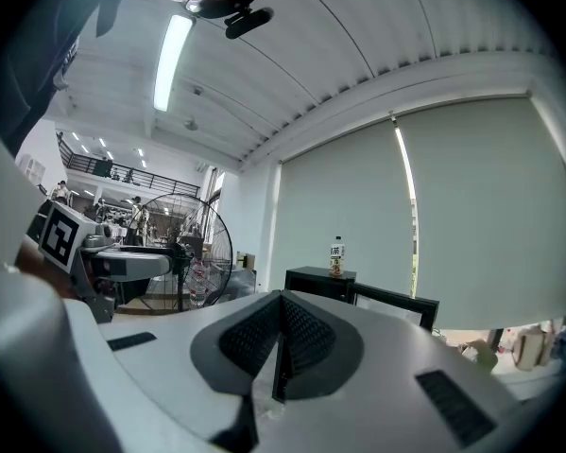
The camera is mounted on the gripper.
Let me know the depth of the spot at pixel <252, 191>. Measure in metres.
The camera is 2.671 metres from the spot at pixel <252, 191>.
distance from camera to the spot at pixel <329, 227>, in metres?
Roughly 1.643 metres from the viewpoint.
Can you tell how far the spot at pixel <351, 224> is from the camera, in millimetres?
1445 millimetres.
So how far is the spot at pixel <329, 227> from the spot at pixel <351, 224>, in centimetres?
My estimate is 27.8 centimetres.
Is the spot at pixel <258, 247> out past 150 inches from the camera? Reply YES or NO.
NO
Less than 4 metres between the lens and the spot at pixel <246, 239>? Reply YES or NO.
YES
